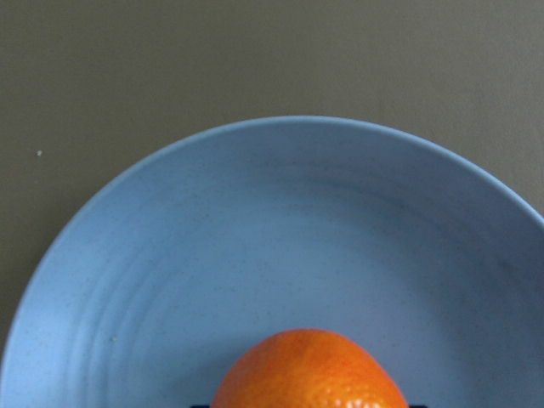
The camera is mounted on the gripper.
Q: Of the spot at pixel column 293, row 103 and the spot at pixel column 491, row 212, which has the smaller depth?
A: The spot at pixel column 491, row 212 is closest.
Q: Does the spot at pixel column 165, row 88 sit beyond the 100 millimetres mark from the camera? Reply YES or NO.
A: YES.
Q: how far away is the spot at pixel column 410, row 49 from the camera in this shot
A: It's 172 millimetres away.
Q: How far from the camera would you say the spot at pixel column 319, row 56 is?
A: Roughly 176 millimetres.
